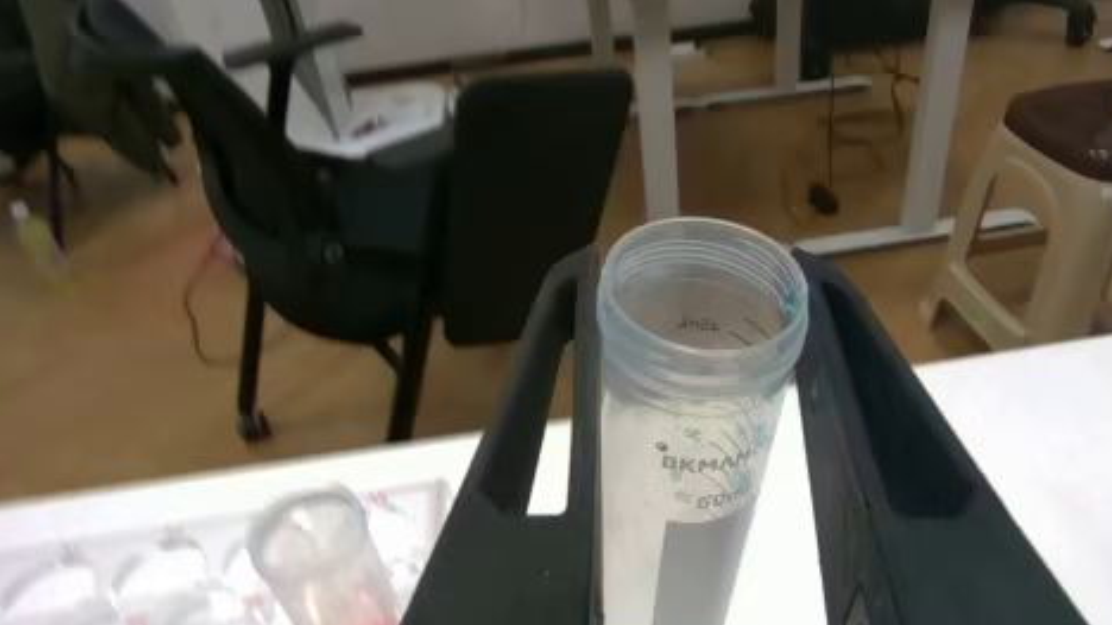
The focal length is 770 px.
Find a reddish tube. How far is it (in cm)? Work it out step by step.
Pixel: (329, 597)
Opposite edges: (291, 622), (390, 582)
Size in the image = √((390 - 291)² + (622 - 582)²) = 107 px
True size ≈ 2.8 cm
Depth = focal length × true size / size in the image = 770 × 2.8 / 107 = 20.1 cm
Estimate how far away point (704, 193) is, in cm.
205.3
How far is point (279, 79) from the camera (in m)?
1.206
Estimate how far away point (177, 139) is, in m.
2.362
